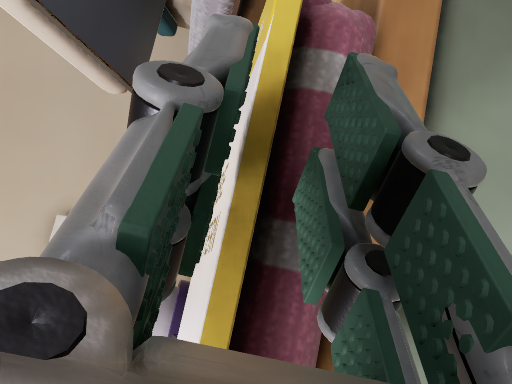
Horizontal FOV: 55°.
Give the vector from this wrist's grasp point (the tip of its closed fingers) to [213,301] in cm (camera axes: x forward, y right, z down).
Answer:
(2.1, -1.9, 4.4)

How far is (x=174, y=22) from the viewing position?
69.7cm

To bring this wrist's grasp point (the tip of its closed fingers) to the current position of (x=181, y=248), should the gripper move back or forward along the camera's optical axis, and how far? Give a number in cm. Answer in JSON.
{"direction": "back", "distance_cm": 2.5}

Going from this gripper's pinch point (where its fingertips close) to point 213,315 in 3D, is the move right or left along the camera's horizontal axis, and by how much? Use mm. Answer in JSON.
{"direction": "left", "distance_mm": 19}

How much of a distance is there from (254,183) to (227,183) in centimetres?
2.3

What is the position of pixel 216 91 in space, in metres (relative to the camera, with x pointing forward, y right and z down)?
(0.085, -0.007, -0.017)

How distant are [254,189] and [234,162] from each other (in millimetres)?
17

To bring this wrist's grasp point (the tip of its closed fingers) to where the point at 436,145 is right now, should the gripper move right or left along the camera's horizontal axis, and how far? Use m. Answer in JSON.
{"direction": "right", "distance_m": 0.027}

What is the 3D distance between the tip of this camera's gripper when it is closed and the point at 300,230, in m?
0.02

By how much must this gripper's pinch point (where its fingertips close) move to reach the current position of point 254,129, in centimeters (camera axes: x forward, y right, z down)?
(3.2, -0.6, -0.9)

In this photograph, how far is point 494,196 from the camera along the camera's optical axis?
22.9 centimetres

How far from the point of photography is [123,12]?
503mm

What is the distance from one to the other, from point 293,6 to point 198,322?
4.40 inches

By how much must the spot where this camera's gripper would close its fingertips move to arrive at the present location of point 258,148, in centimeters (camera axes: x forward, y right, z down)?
(3.1, -0.5, -0.3)

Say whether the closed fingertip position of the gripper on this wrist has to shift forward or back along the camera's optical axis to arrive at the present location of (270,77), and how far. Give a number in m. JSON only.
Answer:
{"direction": "forward", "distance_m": 0.036}

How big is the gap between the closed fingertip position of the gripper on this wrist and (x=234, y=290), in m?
0.05

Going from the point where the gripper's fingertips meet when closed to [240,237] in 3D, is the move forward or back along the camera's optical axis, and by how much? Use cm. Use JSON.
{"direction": "forward", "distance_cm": 2.6}

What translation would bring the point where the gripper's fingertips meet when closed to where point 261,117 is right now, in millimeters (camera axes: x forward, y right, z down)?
(33, -4, -14)

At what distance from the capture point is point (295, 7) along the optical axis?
6.72 inches

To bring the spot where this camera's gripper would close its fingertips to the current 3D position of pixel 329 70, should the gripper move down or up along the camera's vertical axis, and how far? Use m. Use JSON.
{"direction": "up", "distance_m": 0.037}
